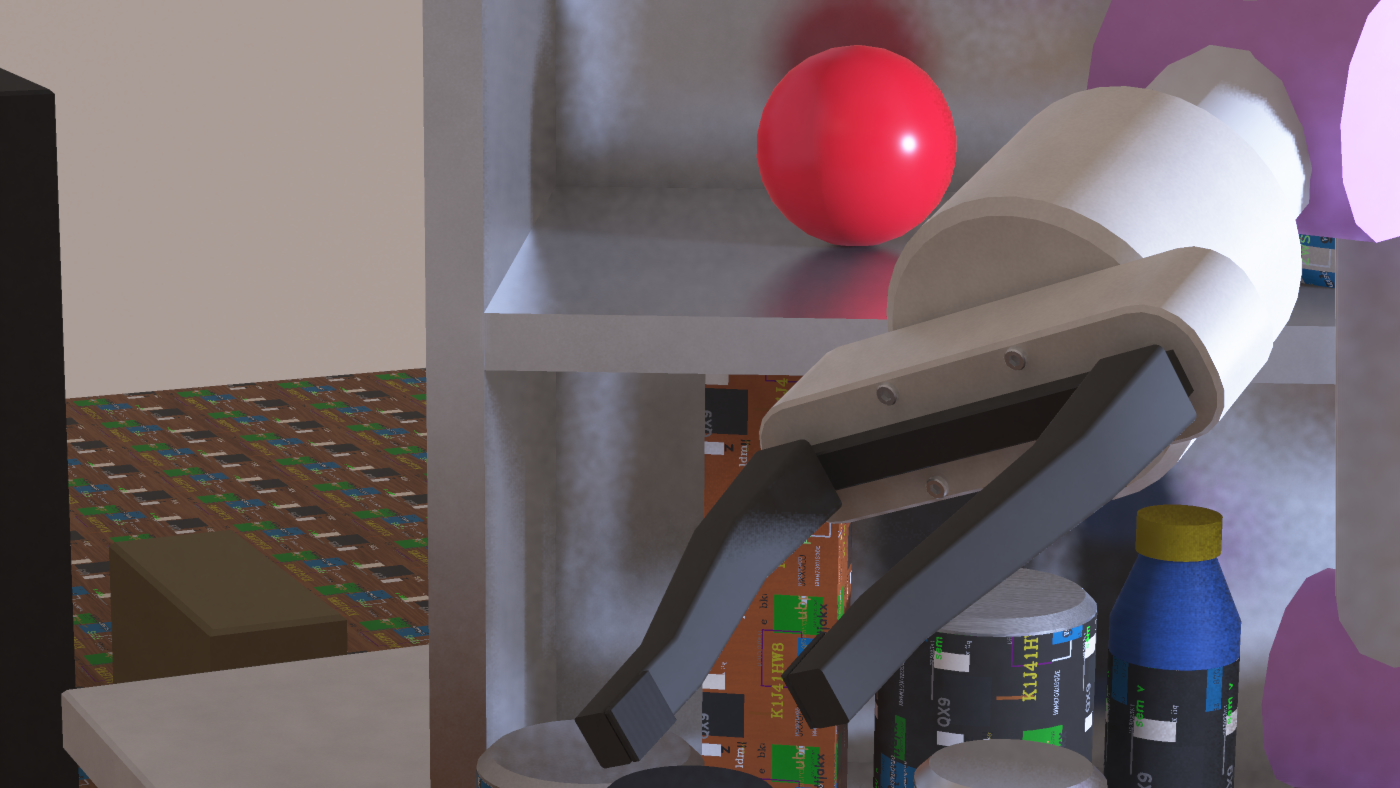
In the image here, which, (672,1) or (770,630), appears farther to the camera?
(672,1)

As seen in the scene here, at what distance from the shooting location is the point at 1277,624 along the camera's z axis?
3.930 ft

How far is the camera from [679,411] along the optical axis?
1.189 metres

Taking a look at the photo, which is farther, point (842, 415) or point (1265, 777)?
point (1265, 777)

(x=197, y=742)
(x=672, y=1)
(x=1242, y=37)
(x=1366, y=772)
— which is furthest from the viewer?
(x=197, y=742)

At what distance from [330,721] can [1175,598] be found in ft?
1.314

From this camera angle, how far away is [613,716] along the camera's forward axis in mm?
581

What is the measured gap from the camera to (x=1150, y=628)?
3.579ft

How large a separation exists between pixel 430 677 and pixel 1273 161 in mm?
347

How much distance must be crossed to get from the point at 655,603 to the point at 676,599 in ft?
1.932

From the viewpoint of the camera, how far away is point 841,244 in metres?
1.037

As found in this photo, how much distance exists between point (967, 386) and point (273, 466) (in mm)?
4425

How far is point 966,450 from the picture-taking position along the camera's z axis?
644 millimetres

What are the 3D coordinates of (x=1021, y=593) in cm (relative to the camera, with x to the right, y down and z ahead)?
(10.8, 6.7, 105.1)

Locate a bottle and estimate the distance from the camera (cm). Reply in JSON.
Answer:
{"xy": [1173, 658], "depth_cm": 108.9}

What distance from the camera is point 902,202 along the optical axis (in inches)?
40.06

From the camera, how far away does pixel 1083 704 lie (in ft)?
3.416

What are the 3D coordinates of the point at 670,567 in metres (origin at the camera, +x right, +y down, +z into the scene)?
(-0.011, 0.067, 1.202)
